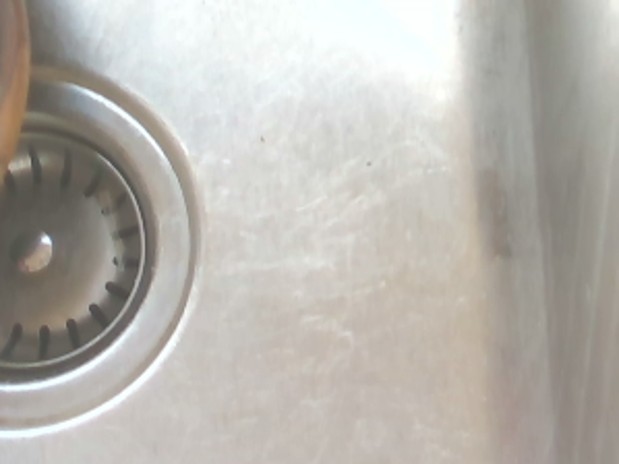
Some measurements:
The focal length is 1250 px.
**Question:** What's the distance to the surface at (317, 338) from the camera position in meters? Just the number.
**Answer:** 0.409

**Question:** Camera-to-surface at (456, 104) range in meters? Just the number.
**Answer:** 0.408

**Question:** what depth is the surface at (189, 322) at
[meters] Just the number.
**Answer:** 0.410

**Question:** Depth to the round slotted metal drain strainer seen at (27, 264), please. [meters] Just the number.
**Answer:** 0.412

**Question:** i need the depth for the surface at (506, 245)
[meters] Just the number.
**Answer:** 0.406

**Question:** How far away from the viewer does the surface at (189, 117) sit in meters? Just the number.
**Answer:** 0.412

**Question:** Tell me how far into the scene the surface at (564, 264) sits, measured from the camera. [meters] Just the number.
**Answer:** 0.390

